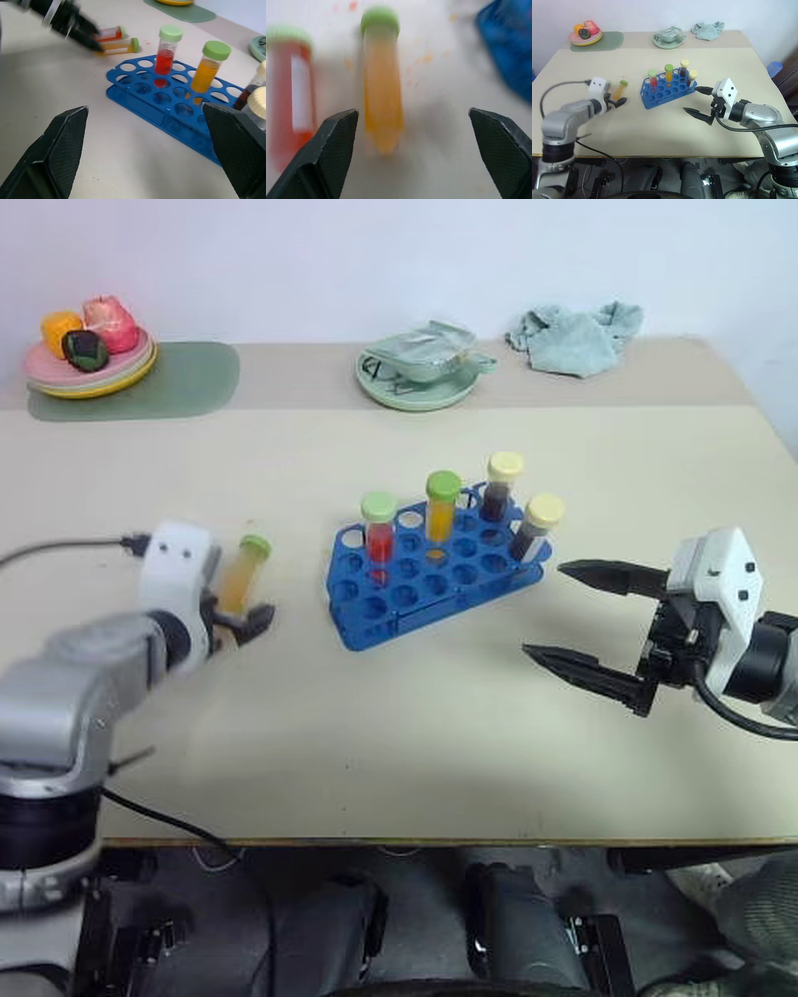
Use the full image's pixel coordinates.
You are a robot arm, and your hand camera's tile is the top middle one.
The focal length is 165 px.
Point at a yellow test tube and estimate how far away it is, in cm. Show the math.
Position in the image: (382, 95)
Edge pixels: (363, 81), (399, 79)
Apparent span = sqrt((399 - 363)^2 + (81 - 79)^2) = 36 px
Physical span ≈ 3.1 cm
Distance = focal length * physical span / apparent span = 165 * 3.1 / 36 = 14.2 cm
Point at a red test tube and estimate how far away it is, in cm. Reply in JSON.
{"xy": [291, 91], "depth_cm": 12.3}
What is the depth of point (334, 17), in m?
0.176
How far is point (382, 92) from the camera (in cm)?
13.2
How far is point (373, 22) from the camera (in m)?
0.145
